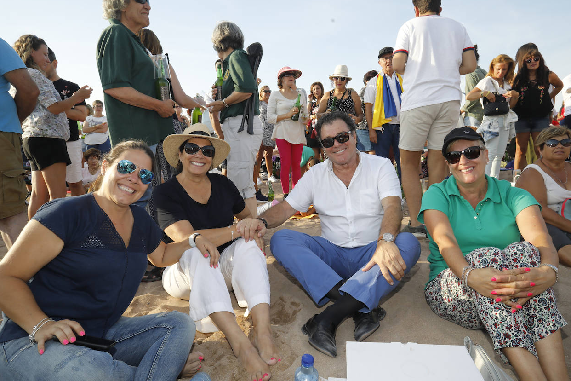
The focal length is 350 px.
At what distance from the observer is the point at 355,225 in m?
3.02

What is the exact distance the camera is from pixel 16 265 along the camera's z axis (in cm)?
166

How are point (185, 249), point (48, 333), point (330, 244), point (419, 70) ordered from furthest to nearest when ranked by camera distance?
point (419, 70) → point (330, 244) → point (185, 249) → point (48, 333)

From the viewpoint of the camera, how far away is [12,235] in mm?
3292

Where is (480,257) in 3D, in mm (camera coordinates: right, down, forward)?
(1190, 410, 2095)

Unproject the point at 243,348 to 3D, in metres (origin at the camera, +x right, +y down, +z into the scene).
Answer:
(-0.26, 0.98, 2.15)

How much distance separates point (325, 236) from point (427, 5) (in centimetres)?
283

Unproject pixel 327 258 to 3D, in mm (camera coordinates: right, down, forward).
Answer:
(359, 579, 2936)

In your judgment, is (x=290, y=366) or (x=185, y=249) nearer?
(x=290, y=366)

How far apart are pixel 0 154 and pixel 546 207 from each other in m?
5.24

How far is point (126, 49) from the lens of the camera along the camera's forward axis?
3208 millimetres

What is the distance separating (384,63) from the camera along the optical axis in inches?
228

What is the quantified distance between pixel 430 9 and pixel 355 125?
5.88 feet

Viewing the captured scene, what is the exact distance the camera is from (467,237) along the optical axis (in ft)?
8.17

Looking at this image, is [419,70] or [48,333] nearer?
[48,333]

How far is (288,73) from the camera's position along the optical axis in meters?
6.26

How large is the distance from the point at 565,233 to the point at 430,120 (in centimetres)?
175

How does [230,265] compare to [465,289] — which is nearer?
[465,289]

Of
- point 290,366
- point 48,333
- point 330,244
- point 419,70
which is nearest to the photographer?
point 48,333

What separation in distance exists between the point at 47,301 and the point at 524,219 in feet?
9.46

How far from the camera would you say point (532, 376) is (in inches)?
68.3

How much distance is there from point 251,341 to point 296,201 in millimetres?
1314

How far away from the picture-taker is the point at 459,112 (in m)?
3.81
